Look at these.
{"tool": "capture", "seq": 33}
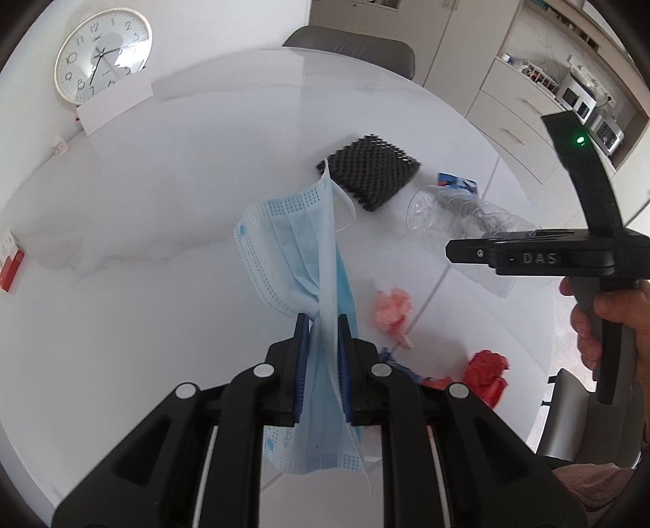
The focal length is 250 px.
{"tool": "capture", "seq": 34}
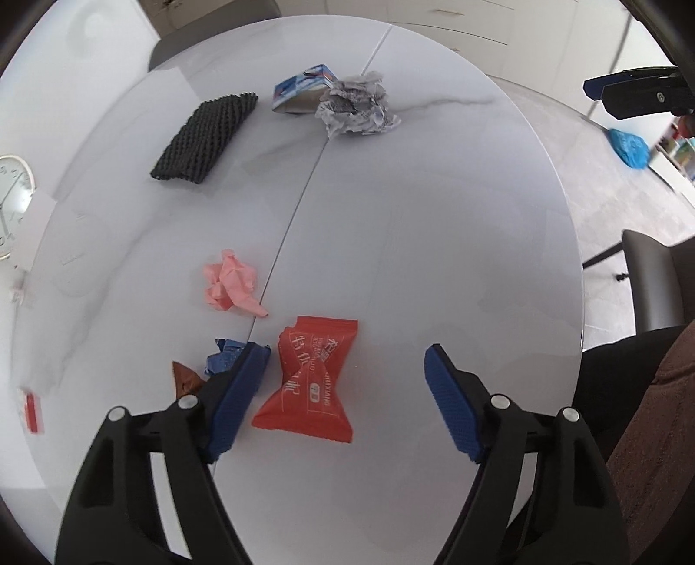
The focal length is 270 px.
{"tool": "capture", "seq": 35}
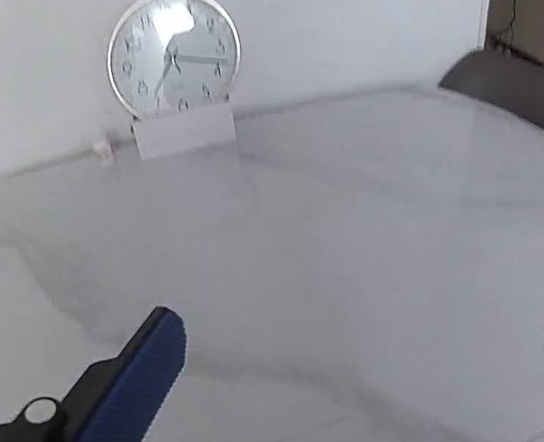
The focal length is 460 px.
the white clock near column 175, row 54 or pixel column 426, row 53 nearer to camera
white clock near column 175, row 54
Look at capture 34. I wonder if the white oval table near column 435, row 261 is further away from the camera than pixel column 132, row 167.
no
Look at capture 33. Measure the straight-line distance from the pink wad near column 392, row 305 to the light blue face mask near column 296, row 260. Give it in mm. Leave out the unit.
120
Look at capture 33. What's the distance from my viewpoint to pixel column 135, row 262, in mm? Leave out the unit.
224
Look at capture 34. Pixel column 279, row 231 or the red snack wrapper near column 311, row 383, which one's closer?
red snack wrapper near column 311, row 383
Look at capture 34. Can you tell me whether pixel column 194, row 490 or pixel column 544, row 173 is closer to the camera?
pixel column 194, row 490
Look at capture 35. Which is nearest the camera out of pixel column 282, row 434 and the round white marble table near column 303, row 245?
pixel column 282, row 434
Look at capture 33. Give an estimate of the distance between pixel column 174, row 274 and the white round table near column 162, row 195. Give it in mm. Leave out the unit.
125
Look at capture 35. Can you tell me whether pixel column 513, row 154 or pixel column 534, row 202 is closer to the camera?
pixel column 534, row 202
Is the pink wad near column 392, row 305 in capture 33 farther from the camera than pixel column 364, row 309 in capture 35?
no
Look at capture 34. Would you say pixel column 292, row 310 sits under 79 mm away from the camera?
no
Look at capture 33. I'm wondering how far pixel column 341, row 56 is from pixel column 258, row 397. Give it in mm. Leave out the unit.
930
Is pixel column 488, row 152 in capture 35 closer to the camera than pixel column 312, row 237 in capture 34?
no
